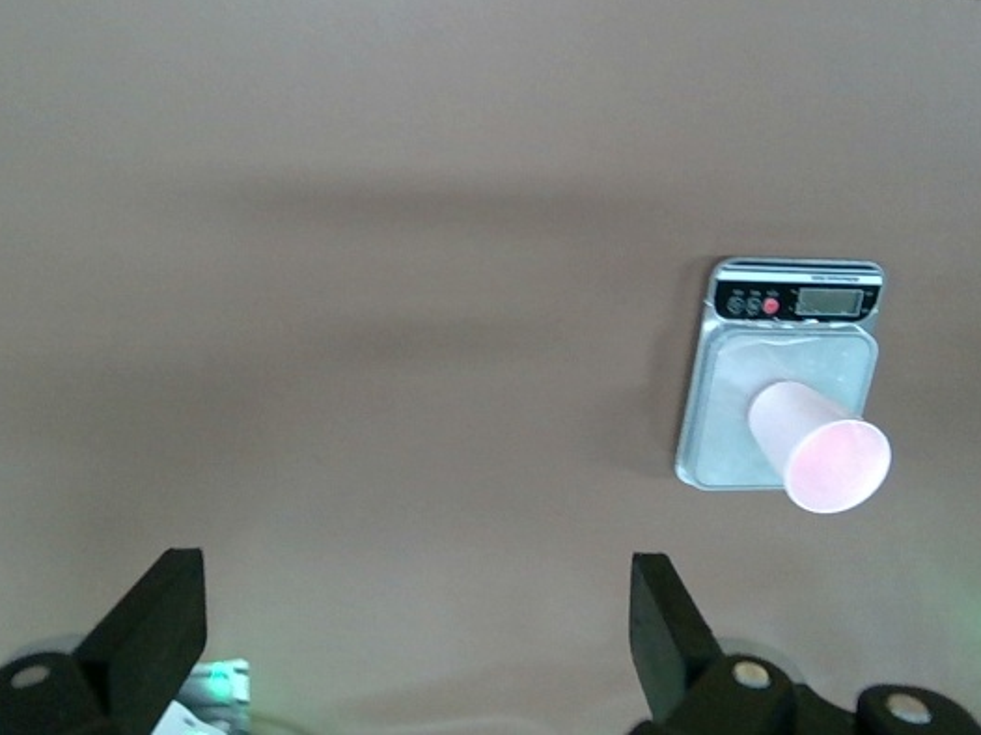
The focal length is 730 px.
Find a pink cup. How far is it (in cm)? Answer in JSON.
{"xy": [830, 459], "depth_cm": 49.9}
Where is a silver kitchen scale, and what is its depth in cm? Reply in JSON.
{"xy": [782, 319], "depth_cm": 57.1}
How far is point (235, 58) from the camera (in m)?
0.479
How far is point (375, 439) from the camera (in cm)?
58.7
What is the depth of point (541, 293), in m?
0.563
